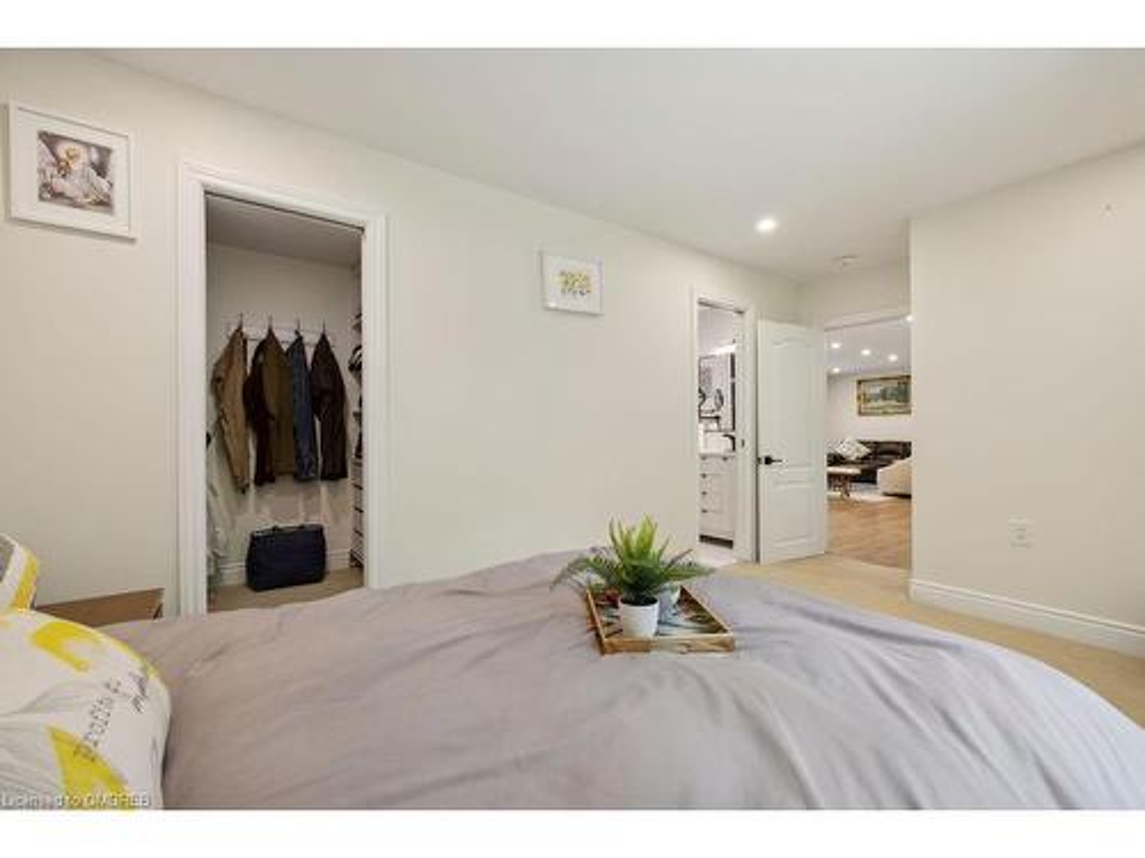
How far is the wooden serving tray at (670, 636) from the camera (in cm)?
105.1
